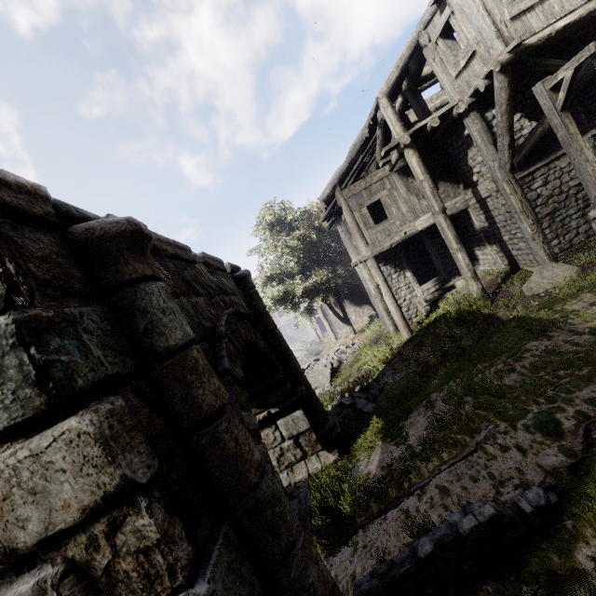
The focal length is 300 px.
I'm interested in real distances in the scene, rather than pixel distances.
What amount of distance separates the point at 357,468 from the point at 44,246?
6.69 m

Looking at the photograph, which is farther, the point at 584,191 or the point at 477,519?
the point at 584,191

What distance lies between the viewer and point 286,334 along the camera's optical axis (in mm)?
63906

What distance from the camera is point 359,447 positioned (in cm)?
720

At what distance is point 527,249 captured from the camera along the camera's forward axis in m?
10.4

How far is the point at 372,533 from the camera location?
4.74 m

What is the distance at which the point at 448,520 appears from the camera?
3.35 meters

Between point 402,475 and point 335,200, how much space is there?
41.0 feet

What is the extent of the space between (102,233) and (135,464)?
65.7 inches

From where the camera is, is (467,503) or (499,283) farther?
(499,283)

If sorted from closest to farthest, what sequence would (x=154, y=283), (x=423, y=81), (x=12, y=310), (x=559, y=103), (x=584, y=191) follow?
1. (x=12, y=310)
2. (x=154, y=283)
3. (x=559, y=103)
4. (x=584, y=191)
5. (x=423, y=81)

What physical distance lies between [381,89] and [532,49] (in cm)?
418

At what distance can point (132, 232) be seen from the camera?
8.12 feet

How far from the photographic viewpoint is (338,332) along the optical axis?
3175 cm

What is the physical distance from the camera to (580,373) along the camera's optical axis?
4.71 meters

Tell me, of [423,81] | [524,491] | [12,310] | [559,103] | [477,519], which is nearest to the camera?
[12,310]

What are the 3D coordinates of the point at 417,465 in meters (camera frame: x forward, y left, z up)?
(5.33, -2.14, -2.99)

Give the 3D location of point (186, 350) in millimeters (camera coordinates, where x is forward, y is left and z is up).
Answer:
(2504, 935, -442)

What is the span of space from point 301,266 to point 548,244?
17125mm

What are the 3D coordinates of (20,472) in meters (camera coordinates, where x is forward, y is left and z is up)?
(1.65, 1.54, -0.97)

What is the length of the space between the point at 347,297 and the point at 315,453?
25121 mm

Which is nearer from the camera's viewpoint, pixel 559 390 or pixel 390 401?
pixel 559 390

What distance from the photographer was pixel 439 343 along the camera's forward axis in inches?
396
